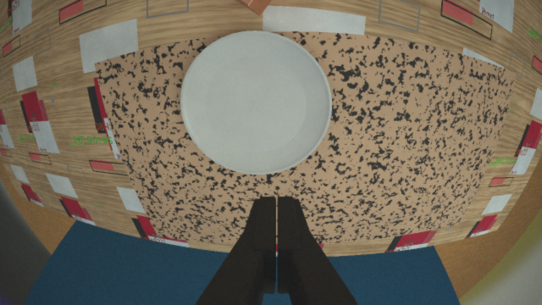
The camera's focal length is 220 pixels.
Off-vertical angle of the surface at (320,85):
67 deg
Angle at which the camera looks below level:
60 deg
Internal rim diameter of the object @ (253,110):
0.145 m
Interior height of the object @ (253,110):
0.008 m
